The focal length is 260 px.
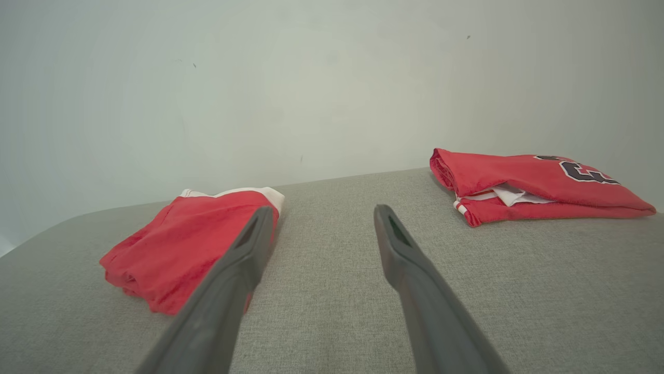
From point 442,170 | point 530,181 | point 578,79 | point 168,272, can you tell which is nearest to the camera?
point 168,272

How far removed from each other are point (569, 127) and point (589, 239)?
46.7 cm

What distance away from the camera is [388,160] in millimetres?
629

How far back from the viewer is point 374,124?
0.595m

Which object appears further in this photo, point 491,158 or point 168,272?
point 491,158

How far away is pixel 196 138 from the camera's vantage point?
2.089 ft

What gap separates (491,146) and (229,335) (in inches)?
26.93

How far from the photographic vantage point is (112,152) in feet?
2.181

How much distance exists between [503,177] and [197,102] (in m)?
0.633

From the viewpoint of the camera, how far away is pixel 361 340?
0.194m

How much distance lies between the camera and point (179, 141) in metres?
0.642

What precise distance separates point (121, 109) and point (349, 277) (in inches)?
28.26

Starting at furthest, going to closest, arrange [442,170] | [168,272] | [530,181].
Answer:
[442,170] > [530,181] > [168,272]

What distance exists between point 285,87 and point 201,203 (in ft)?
1.213

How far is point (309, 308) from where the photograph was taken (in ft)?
0.735

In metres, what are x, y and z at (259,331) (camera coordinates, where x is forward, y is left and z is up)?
(0.211, 0.061, -0.104)

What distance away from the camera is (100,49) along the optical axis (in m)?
0.557

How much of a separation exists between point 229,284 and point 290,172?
1.988 ft

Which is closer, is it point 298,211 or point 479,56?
point 298,211

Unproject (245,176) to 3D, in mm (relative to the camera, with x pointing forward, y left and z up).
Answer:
(677, 232, 80)

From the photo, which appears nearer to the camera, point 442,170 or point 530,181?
point 530,181

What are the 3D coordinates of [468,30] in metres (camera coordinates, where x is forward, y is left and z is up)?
(0.498, -0.271, 0.350)

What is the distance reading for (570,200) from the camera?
11.11 inches
